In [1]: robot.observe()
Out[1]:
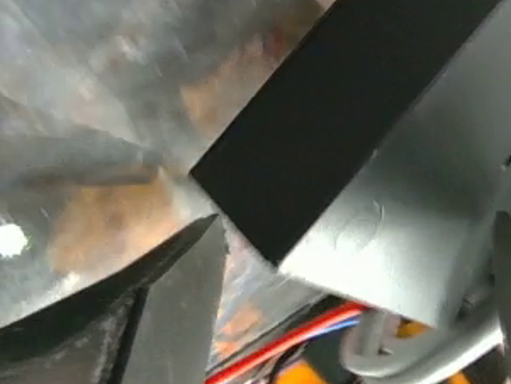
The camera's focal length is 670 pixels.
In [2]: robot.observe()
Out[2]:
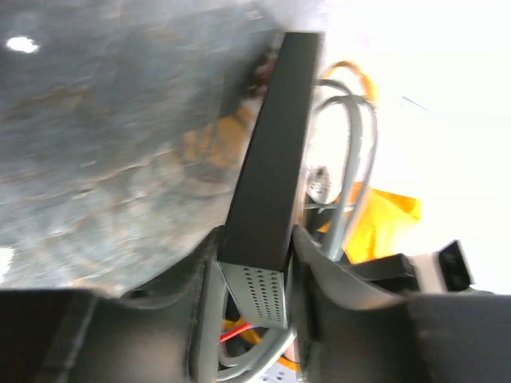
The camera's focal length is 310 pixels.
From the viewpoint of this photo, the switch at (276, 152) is 14.3 centimeters away.
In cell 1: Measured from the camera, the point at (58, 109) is 9.6 centimeters away.
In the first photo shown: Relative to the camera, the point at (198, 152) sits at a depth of 14.4 centimeters.
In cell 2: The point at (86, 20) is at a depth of 8.3 centimeters.
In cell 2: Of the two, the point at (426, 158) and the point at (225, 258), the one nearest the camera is the point at (225, 258).
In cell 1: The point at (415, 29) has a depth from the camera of 10.8 centimeters.
